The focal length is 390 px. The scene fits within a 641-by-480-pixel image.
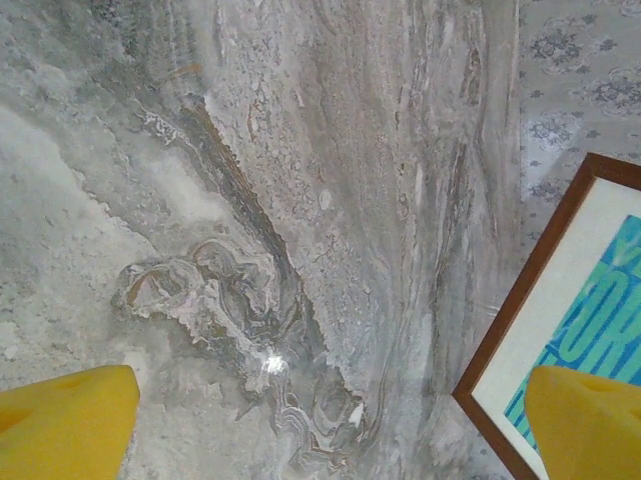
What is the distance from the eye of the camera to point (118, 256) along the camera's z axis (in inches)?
4.90

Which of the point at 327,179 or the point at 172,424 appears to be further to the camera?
the point at 327,179

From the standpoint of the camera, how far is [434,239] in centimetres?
34.4

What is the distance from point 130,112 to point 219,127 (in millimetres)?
33

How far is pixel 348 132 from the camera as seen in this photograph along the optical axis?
20.9cm

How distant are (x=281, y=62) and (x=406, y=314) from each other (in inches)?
9.14

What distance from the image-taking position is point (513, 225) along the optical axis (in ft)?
1.967

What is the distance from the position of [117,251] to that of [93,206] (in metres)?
0.016

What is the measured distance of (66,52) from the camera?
0.333 ft

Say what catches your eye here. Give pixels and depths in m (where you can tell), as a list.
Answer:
- worktop (299,201): 0.190 m
- cream mat (591,229)

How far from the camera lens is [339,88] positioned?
19.5 cm

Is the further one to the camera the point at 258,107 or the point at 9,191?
the point at 258,107

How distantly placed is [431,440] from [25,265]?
500mm

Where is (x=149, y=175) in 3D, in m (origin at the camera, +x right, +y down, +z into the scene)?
(-0.057, -0.021, 0.127)

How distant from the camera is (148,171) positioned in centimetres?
12.6

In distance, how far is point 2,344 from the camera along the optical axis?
4.11 inches

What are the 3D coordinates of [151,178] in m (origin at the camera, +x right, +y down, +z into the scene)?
(-0.057, -0.020, 0.128)
